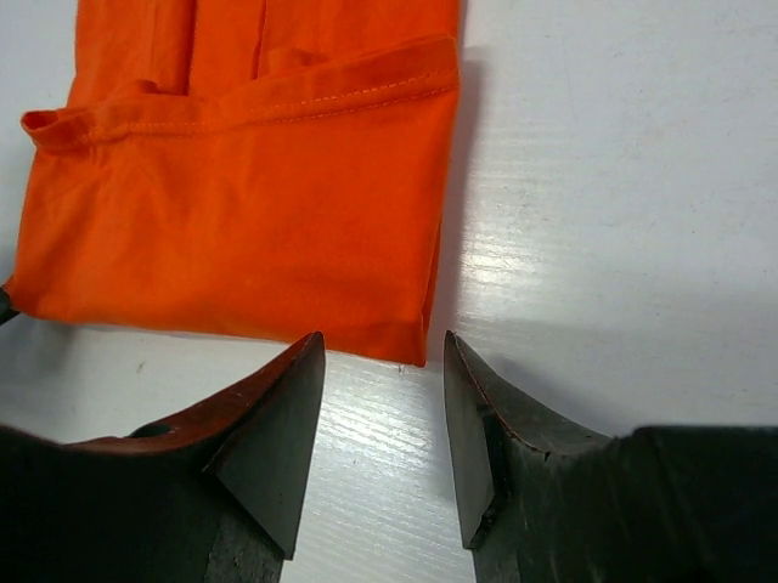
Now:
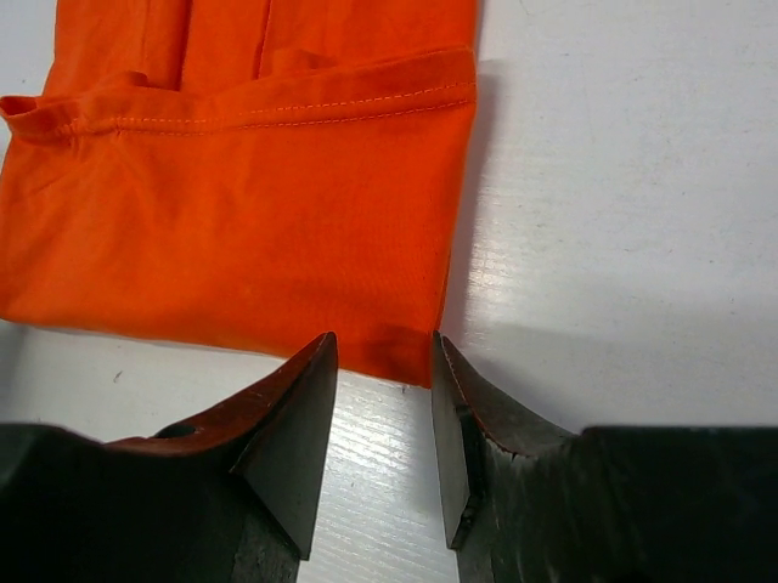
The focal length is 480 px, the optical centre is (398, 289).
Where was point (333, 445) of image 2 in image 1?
[335, 425]
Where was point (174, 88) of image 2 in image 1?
[182, 92]
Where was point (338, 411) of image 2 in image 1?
[340, 392]
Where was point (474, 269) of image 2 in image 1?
[464, 250]
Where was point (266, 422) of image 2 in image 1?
on the gripper
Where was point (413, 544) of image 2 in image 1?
[412, 517]
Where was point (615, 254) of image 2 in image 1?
[599, 230]
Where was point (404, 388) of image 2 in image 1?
[399, 368]
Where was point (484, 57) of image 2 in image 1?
[469, 44]
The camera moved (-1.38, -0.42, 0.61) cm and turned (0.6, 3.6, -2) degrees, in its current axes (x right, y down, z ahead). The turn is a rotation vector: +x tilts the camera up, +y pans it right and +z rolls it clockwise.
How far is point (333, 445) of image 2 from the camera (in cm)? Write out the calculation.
In image 1: (335, 425)
Lens distortion: small
With the camera's turn undone = (335, 425) rotated by (-0.6, -3.6, 2) degrees = (299, 429)
Parallax in x = 299 - 333 = -34 px
Pixels from centre = 299 - 398 = -99 px
Depth = (focal length × move right - pixels from centre × move ahead) / parallax = (480 × (-1.38) - (-99) × 0.61) / (-34) = (-662.4 - (-60.39)) / (-34) = -602.01 / (-34) = 17.7 cm
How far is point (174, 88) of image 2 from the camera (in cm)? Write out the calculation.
In image 1: (182, 92)
Lens distortion: small
With the camera's turn undone = (182, 92) rotated by (-0.6, -3.6, 2) degrees = (153, 84)
Parallax in x = 153 - 174 = -21 px
Pixels from centre = 153 - 398 = -245 px
Depth = (focal length × move right - pixels from centre × move ahead) / parallax = (480 × (-1.38) - (-245) × 0.61) / (-21) = (-662.4 - (-149.45)) / (-21) = -512.95 / (-21) = 24.4 cm
